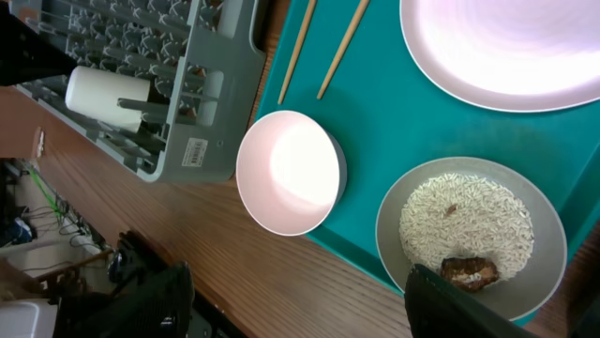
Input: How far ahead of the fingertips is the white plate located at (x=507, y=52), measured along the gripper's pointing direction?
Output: 17.7 cm.
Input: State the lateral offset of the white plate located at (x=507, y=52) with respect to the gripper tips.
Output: 16.1 cm to the right.
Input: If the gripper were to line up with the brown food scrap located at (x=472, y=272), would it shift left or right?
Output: Right.
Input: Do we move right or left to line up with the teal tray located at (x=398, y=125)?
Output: Right.
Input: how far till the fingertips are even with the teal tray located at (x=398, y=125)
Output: 20.1 cm.
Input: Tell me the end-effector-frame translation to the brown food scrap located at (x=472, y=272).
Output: 13.2 cm to the right, 9.6 cm down and 10.4 cm forward.
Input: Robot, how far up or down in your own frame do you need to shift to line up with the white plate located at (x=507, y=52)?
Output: 5.6 cm up.
